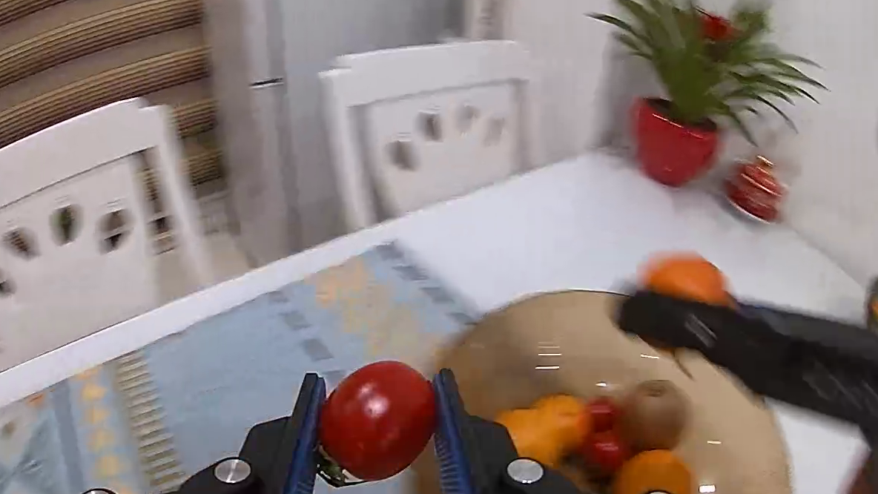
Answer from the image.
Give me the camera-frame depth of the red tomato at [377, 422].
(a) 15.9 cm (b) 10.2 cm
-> b
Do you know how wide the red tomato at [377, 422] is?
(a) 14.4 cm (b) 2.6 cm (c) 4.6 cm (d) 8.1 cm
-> b
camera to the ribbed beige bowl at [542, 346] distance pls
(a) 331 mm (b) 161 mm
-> a
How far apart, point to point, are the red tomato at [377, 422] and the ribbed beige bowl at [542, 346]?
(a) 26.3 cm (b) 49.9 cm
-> a
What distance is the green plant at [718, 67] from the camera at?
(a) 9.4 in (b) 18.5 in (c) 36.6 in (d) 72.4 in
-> b
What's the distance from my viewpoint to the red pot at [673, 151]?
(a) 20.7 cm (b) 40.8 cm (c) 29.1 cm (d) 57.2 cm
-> d
